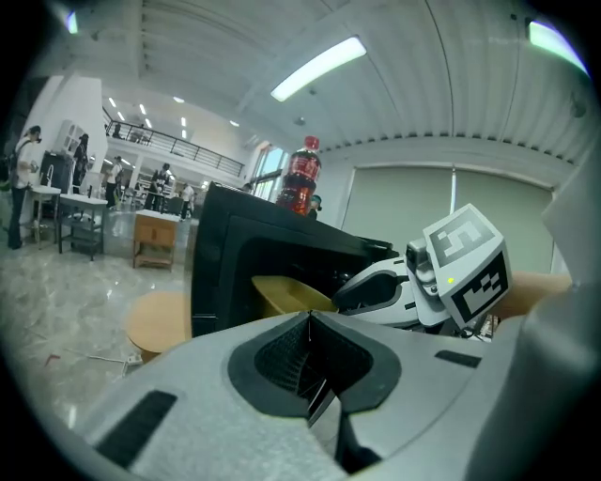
The camera is separated from the surface at (207, 268) by 0.3 ft.
The Euclidean distance from the surface at (207, 268) to the surface at (256, 207) measures 0.2 ft.
The camera's distance to the surface at (368, 228) is greater than its distance to the surface at (405, 222) by 1.3 ft.
When the surface at (412, 142) and the surface at (339, 133) are compared by distance to the camera, the closer is the surface at (412, 142).
Relative to the camera, the surface at (330, 183) is deeper than the surface at (256, 207) by 8.4 ft.
Straight-line distance, the surface at (405, 222) to the surface at (330, 183): 5.1 ft.
The straight-line distance between the surface at (339, 133) and the surface at (368, 228) is 5.8 ft.
